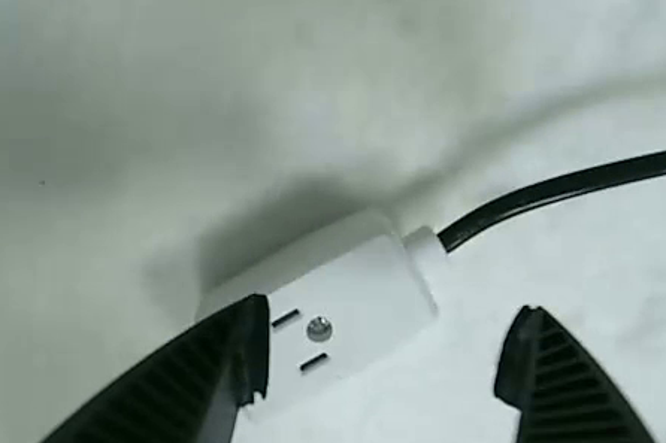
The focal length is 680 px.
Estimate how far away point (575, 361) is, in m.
0.109
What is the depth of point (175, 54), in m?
0.153
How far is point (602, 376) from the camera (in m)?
0.105
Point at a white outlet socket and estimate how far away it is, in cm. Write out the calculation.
Pixel: (342, 300)
Edge pixels: (296, 242), (366, 364)
Apparent span = √((366 - 296)² + (364 - 242)²) = 141 px
Real span ≈ 3.5 cm
Depth = focal length · real span / apparent span = 680 · 3.5 / 141 = 16.9 cm
